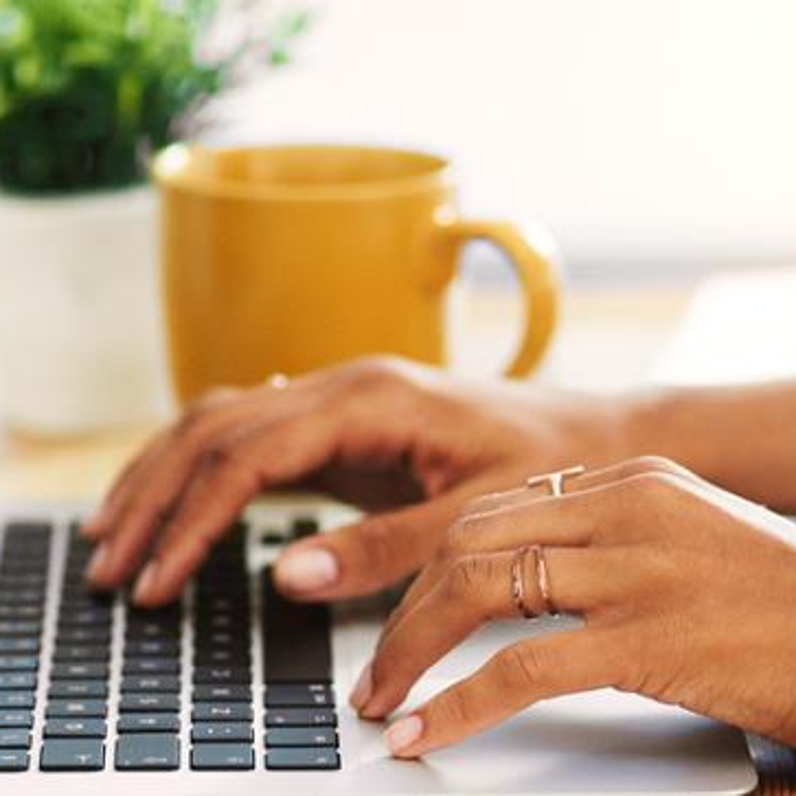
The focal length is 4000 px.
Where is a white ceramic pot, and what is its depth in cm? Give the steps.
Location: (77, 312)
Opposite edges: (64, 196), (88, 430)
Size in the image = sqrt((88 - 64)**2 + (430 - 196)**2) = 235 px
Real size ~ 7.5 cm
Distance = focal length * real size / size in the image = 4000 * 7.5 / 235 = 127.7 cm
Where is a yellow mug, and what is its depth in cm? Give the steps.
Location: (321, 259)
Opposite edges: (163, 259), (555, 268)
Size in the image = sqrt((555 - 163)**2 + (268 - 259)**2) = 392 px
Real size ~ 12.0 cm
Distance = focal length * real size / size in the image = 4000 * 12.0 / 392 = 122.4 cm
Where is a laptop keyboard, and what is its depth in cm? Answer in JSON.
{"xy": [119, 669], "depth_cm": 102.6}
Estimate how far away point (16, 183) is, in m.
1.259
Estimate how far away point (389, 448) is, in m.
1.123
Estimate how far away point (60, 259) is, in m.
1.257
